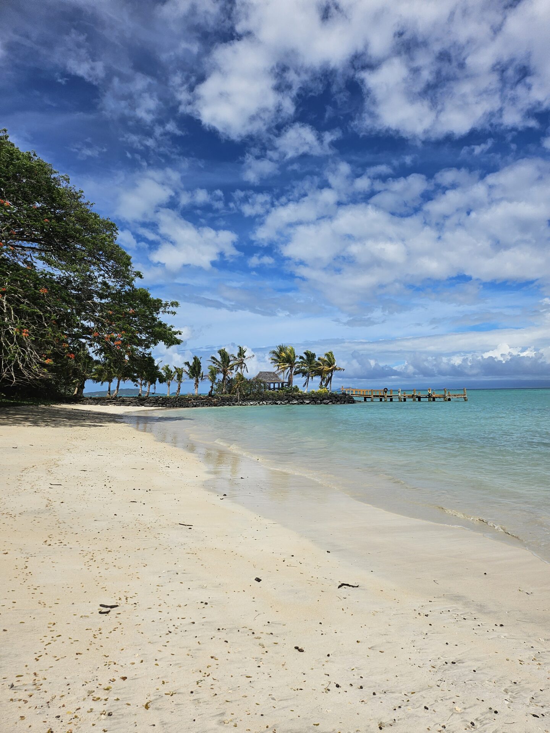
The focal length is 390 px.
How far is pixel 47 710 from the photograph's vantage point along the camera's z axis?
2.20 meters

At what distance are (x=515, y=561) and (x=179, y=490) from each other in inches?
233

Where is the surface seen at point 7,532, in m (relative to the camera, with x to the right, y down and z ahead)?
(-3.25, 2.01, 4.74)

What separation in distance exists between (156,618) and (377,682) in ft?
5.84

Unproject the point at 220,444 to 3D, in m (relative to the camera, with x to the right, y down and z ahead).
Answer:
(-2.46, 3.53, 17.56)

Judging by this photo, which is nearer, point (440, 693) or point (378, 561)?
point (440, 693)

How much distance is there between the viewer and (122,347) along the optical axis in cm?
2119

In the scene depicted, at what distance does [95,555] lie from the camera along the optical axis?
4.39 meters

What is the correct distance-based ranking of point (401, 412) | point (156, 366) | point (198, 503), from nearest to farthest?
point (198, 503) → point (156, 366) → point (401, 412)

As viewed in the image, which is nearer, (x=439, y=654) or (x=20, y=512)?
(x=439, y=654)

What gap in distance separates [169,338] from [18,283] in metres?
9.93

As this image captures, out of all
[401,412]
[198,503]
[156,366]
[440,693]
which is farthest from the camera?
[401,412]

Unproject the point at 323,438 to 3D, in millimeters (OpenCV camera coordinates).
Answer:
(2543, 3739, 20406)

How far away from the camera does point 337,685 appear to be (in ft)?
8.71

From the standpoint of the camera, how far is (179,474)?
9.86 metres

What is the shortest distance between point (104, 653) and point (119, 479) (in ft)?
20.2

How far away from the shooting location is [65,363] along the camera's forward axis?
947 inches

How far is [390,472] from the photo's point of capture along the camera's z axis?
11.6 metres

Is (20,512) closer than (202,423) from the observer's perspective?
Yes

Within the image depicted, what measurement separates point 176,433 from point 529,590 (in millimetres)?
19534

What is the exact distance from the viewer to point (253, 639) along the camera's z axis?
3.12 m

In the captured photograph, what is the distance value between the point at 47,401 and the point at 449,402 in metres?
71.2

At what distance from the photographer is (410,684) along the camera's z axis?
2.72 metres
